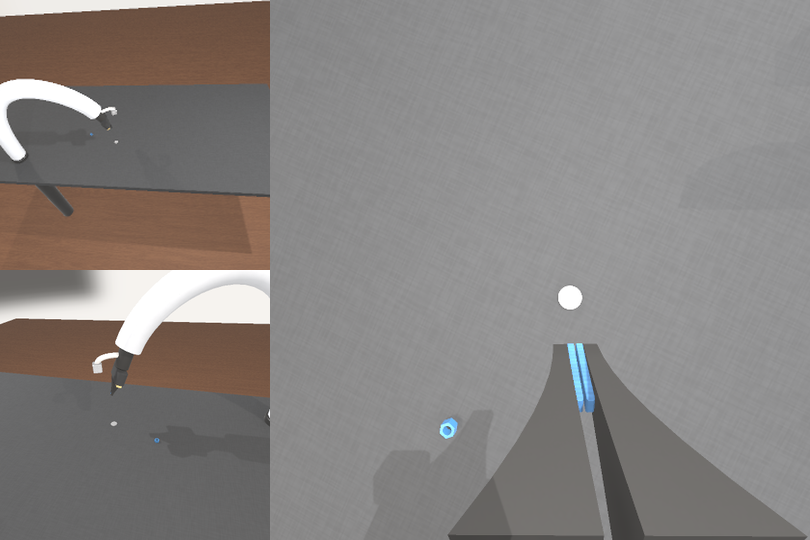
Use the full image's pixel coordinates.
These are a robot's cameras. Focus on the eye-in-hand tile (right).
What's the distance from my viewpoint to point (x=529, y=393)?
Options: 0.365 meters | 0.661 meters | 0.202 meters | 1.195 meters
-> 0.202 meters
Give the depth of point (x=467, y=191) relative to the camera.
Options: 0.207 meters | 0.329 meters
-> 0.207 meters
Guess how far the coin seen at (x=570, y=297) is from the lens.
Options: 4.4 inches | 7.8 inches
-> 7.8 inches
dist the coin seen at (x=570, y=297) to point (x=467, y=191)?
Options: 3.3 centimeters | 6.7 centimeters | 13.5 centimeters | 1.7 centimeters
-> 13.5 centimeters
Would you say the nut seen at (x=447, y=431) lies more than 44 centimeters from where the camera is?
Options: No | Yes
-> No
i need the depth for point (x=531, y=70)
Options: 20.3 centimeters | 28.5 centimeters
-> 20.3 centimeters
